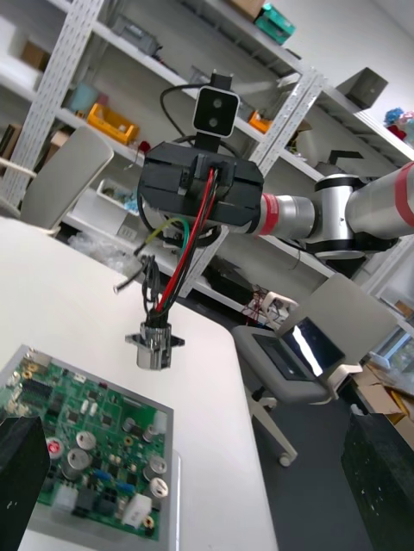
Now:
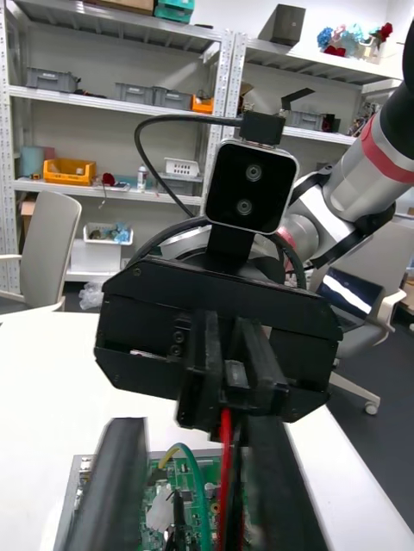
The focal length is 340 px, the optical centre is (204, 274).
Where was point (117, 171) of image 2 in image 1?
hidden
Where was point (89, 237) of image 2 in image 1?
[102, 191]
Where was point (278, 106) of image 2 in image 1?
[326, 156]
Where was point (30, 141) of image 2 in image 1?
[90, 80]
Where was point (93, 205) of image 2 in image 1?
[120, 165]
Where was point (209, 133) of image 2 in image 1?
[254, 150]
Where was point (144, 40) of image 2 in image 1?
[235, 42]
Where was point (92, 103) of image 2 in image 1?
[163, 73]
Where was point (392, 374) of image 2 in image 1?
[317, 438]
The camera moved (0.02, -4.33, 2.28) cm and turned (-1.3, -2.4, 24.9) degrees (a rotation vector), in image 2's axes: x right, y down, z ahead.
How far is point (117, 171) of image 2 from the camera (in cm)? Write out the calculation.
Same point in image 1: hidden, so can't triangulate
Depth: about 283.3 cm
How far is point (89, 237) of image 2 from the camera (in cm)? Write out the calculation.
Same point in image 1: (102, 191)
Lens distortion: small
Corrected for the turn = (102, 191) rotated by (1.3, 2.4, -24.9) degrees = (90, 231)
Parallax in y = 231 - 237 = -6 px, too small to triangulate
Depth: about 273.0 cm
